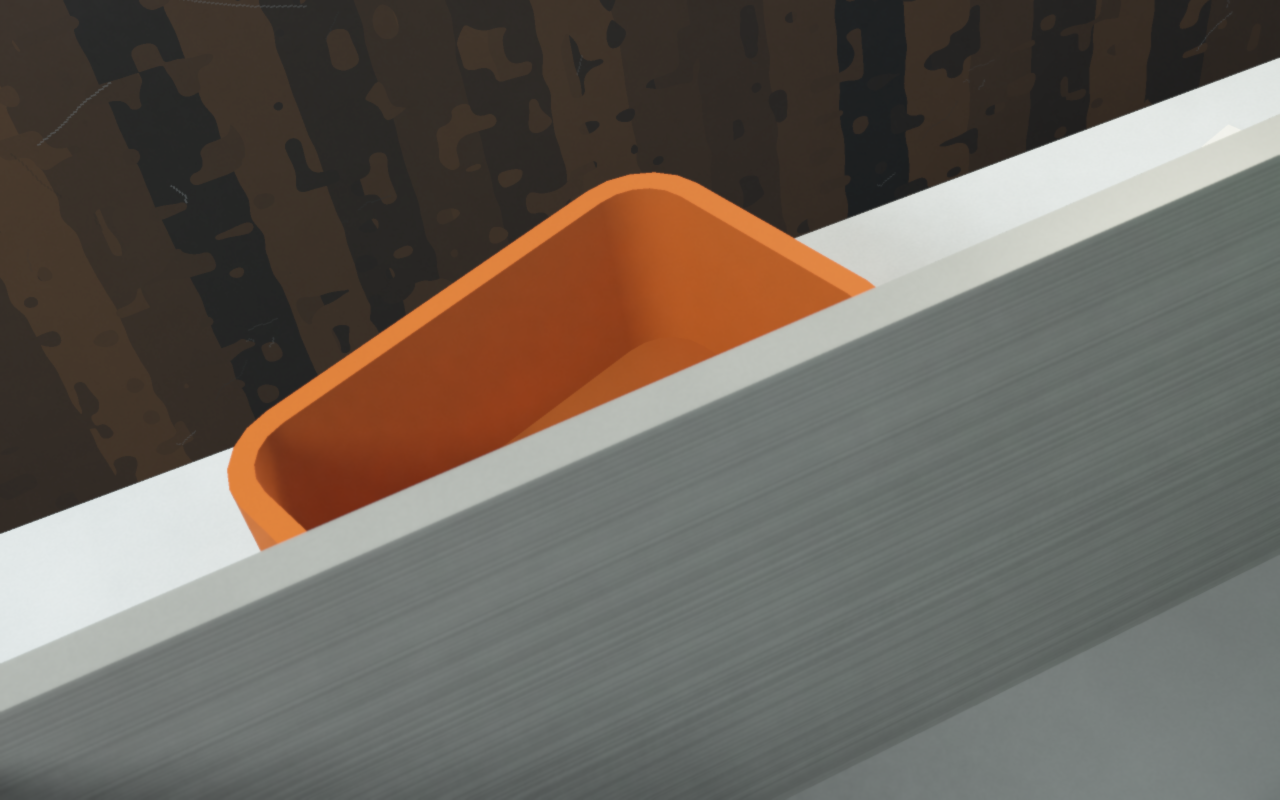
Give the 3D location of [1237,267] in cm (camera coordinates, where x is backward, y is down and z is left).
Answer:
(-26.2, -2.2, -9.9)

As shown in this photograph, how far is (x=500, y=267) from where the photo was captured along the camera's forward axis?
1.176ft

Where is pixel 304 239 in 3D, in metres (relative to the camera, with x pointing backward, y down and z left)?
(-0.629, -0.064, 0.134)

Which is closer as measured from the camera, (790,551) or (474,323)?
(790,551)

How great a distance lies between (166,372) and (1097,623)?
1.438 ft

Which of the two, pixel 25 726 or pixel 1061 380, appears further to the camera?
pixel 1061 380

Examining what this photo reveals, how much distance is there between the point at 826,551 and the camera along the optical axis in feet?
0.865

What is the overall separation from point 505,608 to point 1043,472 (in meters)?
0.100

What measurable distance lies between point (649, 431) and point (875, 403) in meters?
0.039

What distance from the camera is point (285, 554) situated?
21.9 centimetres

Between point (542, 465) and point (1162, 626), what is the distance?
164mm

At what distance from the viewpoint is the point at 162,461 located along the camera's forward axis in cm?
67.7

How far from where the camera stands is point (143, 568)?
38.3 cm

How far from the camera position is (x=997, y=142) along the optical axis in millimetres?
737

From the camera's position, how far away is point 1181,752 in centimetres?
30.7

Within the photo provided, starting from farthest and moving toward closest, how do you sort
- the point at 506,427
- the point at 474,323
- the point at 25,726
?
the point at 506,427 > the point at 474,323 > the point at 25,726

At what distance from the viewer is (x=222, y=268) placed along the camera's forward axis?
62.4 cm

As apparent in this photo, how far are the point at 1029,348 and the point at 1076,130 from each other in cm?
53.3

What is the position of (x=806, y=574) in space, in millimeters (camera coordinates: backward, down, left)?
(-266, 29, -28)

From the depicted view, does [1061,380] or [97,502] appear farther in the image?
[97,502]

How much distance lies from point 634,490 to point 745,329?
0.153 meters

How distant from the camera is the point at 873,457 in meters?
0.253

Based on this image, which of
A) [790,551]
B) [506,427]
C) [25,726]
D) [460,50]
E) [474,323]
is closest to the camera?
[25,726]
